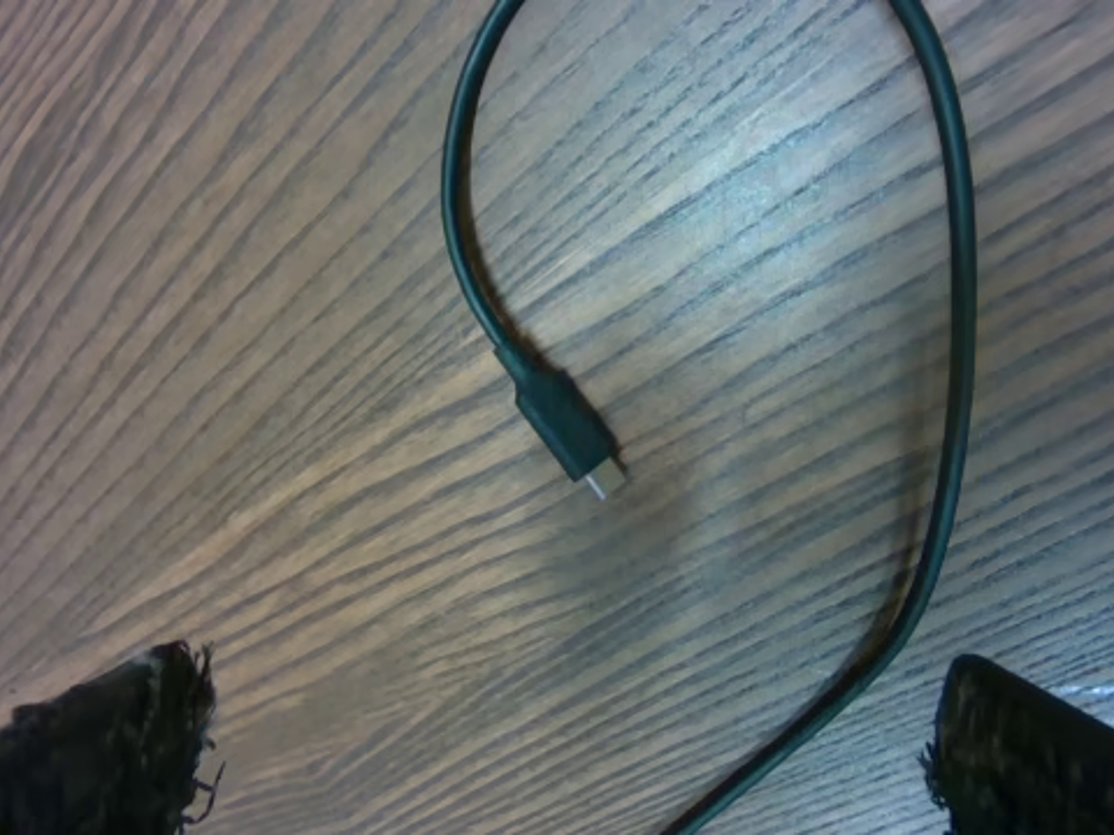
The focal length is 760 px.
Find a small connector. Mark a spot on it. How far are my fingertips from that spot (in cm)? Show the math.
Where the fingertips would meet: at (581, 689), depth: about 9.5 cm
Small connector: at (567, 420), depth: about 16.9 cm
Ahead = object depth - fingertip depth = 16.9 - 9.5 = 7.4 cm
Right of the fingertips: about -0.3 cm
Down from the fingertips: about -3.3 cm
Straight-line distance = sqrt(ahead^2 + right^2 + down^2) = sqrt(7.4^2 + (-0.3)^2 + (-3.3)^2) = 8.1 cm
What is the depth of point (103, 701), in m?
0.074
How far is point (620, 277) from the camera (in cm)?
16.1
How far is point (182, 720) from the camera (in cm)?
8.8
